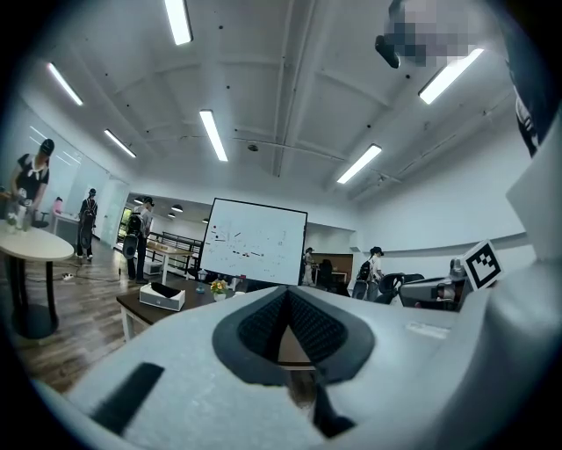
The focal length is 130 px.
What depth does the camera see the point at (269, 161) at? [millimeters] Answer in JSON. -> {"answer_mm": 3512}
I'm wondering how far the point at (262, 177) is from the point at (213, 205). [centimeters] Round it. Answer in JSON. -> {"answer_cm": 247}
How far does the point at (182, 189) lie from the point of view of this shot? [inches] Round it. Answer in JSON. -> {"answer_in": 130}
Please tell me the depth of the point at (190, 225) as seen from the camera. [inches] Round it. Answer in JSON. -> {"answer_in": 183}
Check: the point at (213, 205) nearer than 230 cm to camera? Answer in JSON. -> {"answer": true}
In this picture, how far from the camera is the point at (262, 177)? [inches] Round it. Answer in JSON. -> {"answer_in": 147}
